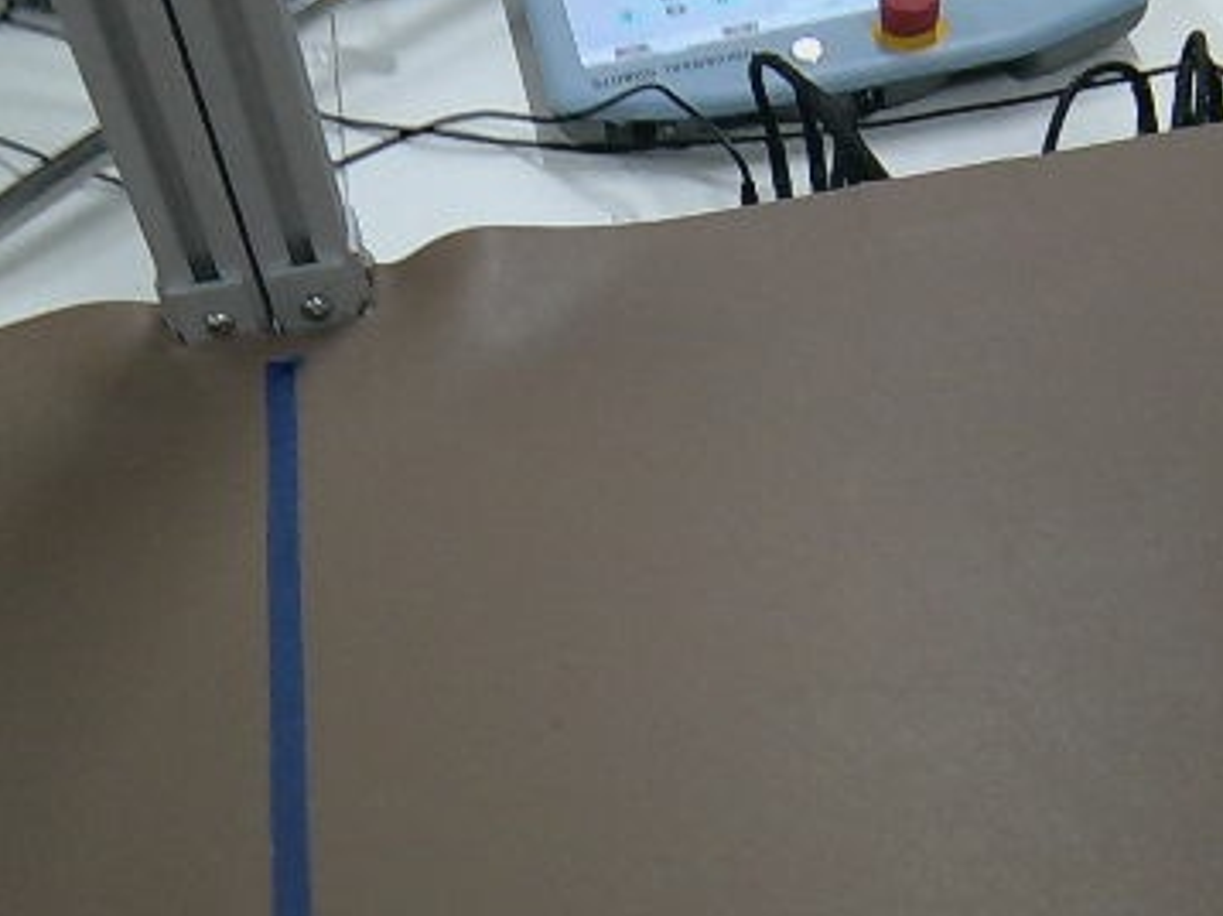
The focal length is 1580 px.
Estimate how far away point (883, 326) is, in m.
0.520
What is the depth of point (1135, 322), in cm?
51.0
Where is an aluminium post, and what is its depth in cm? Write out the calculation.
Location: (206, 93)
Edges: (95, 109), (299, 49)
Size in pixels = √((299 - 95)² + (109 - 49)²) = 213 px
Physical size ≈ 6.3 cm
Depth = focal length × physical size / size in pixels = 1580 × 6.3 / 213 = 46.7 cm
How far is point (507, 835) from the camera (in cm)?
41.3
